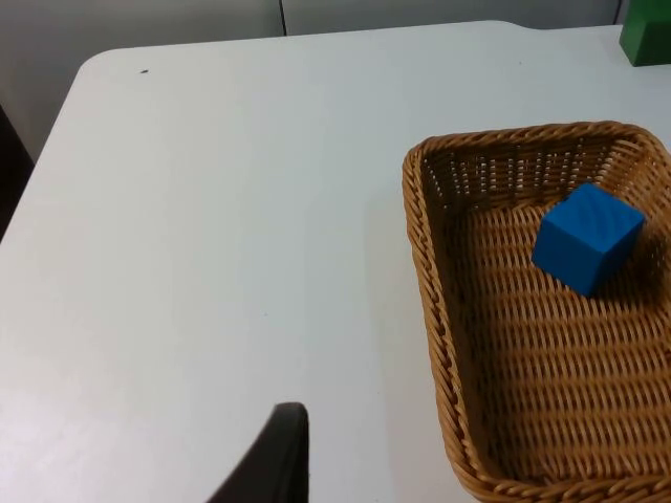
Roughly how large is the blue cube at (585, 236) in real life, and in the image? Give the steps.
True size ≈ 7.0 cm
Opposite edges: (558, 279), (611, 196)
Apparent size = √((611 - 558)² + (279 - 196)²) = 98 px
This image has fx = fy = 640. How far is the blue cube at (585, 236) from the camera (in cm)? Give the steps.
Distance = focal length × true size / apparent size = 640 × 7.0 / 98 = 45.7 cm
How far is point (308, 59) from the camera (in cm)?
74.0
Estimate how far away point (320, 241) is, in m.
0.549
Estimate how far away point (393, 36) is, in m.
0.756
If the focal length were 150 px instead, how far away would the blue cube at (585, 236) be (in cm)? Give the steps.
Distance = focal length × true size / apparent size = 150 × 7.0 / 98 = 10.7 cm
